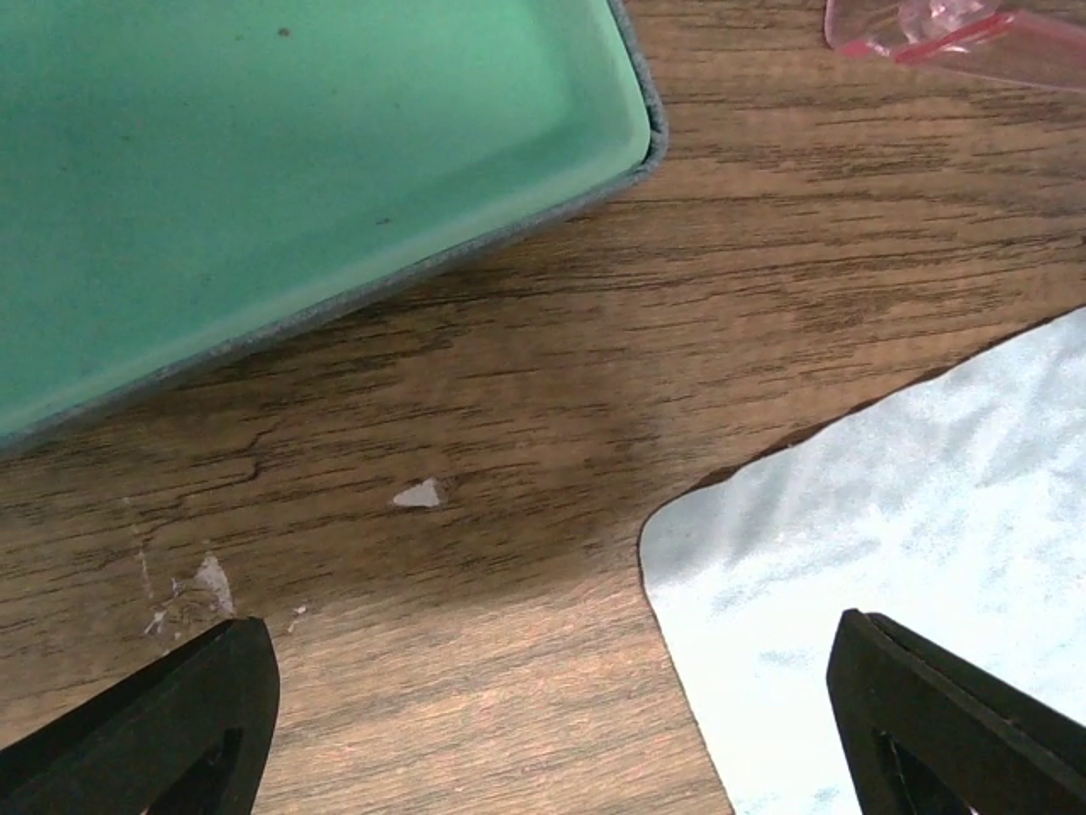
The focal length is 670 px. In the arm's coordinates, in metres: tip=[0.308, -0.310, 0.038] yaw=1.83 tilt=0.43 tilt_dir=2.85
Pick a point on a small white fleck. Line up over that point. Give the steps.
Small white fleck: pixel (425, 496)
Going straight down, the gripper lands at: (516, 590)
Error right in the picture ≈ -0.016 m
Error up in the picture ≈ 0.019 m
Picture right, in the arm's axes = (cos(yaw), sin(yaw)) = (cos(1.83), sin(1.83)) = (-0.256, 0.967)
Picture up, in the arm's axes = (-sin(yaw), cos(yaw)) = (-0.967, -0.256)
Move = error right × picture right + error up × picture up = -0.016 × (-0.256, 0.967) + 0.019 × (-0.967, -0.256) = (-0.014, -0.020) m
Target = tip + move = (0.308, -0.310) + (-0.014, -0.020) = (0.294, -0.330) m
Distance to move = √((-0.014)² + (-0.020)²) = 0.024 m
Lined up before the move (within 0.02 m)? 0.024 ≥ 0.02, so no
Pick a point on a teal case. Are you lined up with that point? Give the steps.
Teal case: pixel (228, 174)
Going straight down, the gripper lands at: (516, 590)
Error right in the picture ≈ -0.046 m
Error up in the picture ≈ 0.072 m
Picture right, in the arm's axes = (cos(yaw), sin(yaw)) = (cos(1.83), sin(1.83)) = (-0.256, 0.967)
Picture up, in the arm's axes = (-sin(yaw), cos(yaw)) = (-0.967, -0.256)
Move = error right × picture right + error up × picture up = -0.046 × (-0.256, 0.967) + 0.072 × (-0.967, -0.256) = (-0.058, -0.063) m
Target = tip + move = (0.308, -0.310) + (-0.058, -0.063) = (0.250, -0.373) m
Distance to move = √((-0.058)² + (-0.063)²) = 0.086 m
Lined up (within 0.02 m)? 0.086 ≥ 0.02, so no
